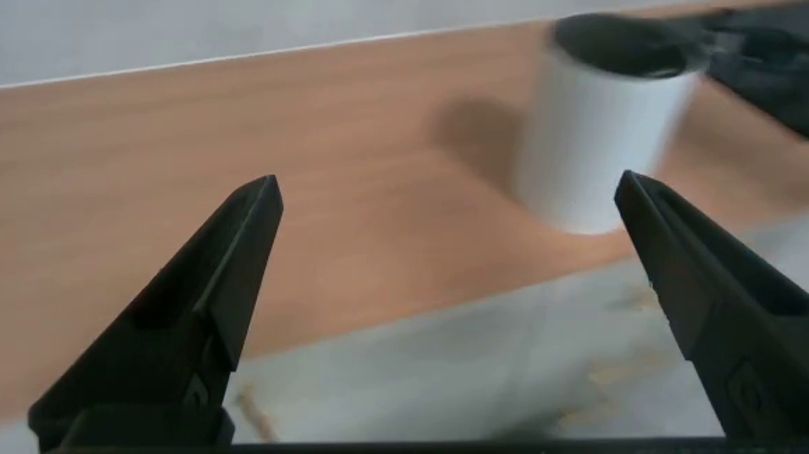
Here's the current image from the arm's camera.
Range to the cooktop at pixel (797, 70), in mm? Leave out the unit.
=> 849
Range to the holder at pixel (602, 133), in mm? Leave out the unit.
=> 427
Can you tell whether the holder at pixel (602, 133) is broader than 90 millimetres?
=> yes
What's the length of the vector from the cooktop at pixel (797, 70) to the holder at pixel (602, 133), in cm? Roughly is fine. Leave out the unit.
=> 72
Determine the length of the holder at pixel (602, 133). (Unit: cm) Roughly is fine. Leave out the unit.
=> 24
